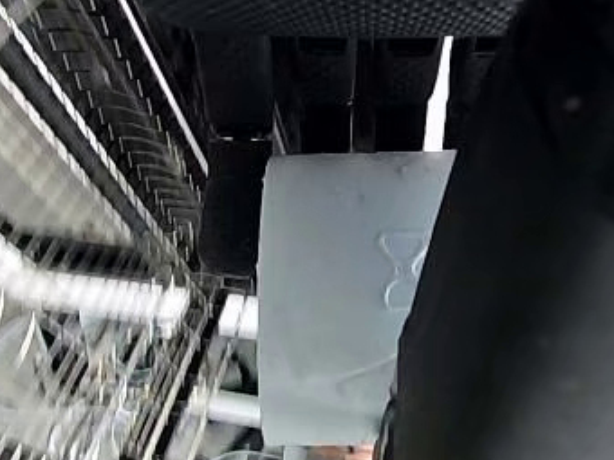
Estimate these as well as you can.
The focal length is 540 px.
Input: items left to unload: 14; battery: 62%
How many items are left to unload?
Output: 14 items
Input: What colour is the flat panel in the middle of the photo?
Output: Light grey
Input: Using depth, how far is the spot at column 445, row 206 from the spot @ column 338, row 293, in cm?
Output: ~4.5 cm
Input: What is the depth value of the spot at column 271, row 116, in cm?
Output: ~11.6 cm
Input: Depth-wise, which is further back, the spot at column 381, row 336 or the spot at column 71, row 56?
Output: the spot at column 71, row 56
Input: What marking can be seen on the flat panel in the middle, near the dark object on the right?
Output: It has a faint outline that looks something like an hourglass.
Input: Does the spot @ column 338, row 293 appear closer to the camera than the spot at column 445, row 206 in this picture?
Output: no
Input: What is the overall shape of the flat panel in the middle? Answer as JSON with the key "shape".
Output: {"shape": "rectangle"}
